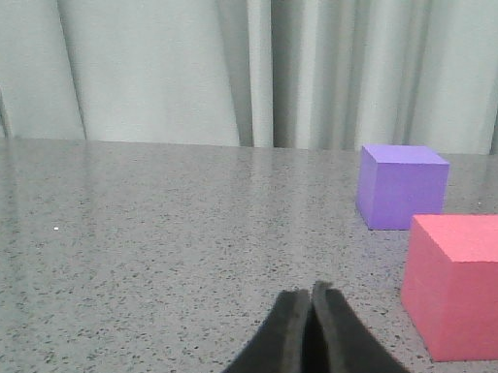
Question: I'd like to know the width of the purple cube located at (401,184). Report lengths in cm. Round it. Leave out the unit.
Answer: 8

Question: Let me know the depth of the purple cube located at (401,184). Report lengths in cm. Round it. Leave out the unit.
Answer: 39

